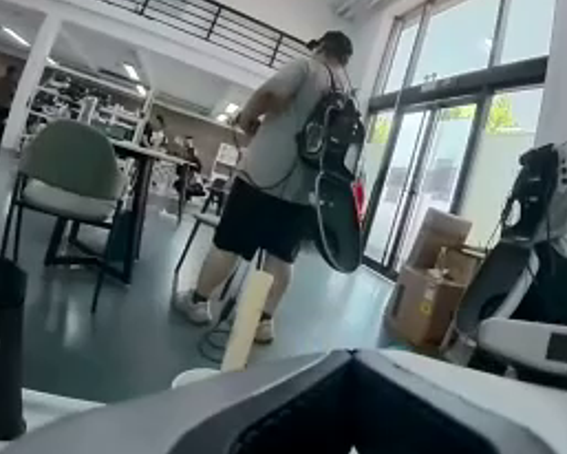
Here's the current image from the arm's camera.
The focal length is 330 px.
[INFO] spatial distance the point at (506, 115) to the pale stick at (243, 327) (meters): 3.65
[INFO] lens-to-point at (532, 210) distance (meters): 1.14
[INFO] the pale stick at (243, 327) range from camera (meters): 0.39
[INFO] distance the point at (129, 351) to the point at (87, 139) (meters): 0.84
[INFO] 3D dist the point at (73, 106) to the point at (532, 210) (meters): 6.39
